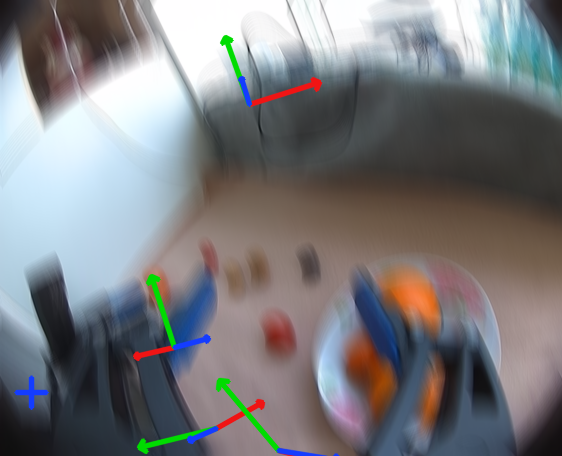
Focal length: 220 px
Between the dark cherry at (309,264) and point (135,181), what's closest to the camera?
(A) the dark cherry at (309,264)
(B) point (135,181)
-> A
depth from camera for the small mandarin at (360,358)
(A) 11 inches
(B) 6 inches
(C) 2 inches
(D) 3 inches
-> B
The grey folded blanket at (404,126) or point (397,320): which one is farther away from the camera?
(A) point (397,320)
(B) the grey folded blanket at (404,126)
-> B
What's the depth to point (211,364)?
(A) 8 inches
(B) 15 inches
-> A
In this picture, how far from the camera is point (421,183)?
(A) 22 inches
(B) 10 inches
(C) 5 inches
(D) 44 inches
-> B
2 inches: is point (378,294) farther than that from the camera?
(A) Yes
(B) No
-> A
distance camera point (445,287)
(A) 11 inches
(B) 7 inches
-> B
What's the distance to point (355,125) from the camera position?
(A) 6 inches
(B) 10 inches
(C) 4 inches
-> B
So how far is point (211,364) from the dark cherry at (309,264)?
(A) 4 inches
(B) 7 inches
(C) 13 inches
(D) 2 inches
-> B
